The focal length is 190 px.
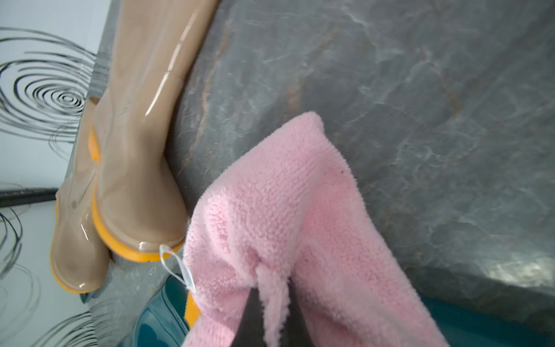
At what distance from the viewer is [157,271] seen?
32.4 cm

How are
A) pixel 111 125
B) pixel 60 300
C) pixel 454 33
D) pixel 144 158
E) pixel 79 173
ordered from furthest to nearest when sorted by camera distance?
pixel 60 300 > pixel 79 173 > pixel 111 125 > pixel 144 158 > pixel 454 33

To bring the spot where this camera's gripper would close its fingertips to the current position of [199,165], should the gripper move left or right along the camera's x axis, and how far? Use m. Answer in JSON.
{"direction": "left", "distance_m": 0.094}

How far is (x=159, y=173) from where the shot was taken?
225 millimetres

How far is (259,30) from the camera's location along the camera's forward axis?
16.9 cm

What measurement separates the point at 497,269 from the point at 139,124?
309 millimetres

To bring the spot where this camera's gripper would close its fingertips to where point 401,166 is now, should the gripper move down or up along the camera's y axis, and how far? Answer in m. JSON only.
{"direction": "up", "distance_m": 0.054}

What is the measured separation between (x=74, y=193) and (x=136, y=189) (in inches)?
13.77

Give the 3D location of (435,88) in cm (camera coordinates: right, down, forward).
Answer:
(9.2, -4.4, 10.8)

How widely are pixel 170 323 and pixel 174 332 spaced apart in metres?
0.01

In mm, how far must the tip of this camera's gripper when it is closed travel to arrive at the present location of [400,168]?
96

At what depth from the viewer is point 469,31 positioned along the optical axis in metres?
0.10

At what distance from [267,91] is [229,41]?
0.221ft

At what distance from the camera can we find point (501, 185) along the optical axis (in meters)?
0.10

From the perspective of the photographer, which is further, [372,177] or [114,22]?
[114,22]

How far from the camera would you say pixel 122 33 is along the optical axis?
0.24 meters

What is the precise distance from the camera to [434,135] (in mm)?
110

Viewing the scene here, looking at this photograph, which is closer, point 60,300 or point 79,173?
point 79,173

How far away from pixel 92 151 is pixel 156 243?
0.591 feet

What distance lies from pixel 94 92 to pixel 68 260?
1.087 ft

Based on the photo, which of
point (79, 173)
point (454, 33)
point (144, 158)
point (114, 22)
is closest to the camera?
point (454, 33)

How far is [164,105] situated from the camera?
0.21 metres

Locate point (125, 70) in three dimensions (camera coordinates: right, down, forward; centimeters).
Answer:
(-18.5, -12.1, 24.6)

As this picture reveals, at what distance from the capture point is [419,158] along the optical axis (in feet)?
0.38

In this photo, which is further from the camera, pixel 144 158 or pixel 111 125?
pixel 111 125

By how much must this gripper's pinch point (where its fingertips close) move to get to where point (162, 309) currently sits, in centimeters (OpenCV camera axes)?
(-15.7, 12.6, 17.4)

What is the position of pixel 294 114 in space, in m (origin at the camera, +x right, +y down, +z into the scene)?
(0.019, -0.044, 0.158)
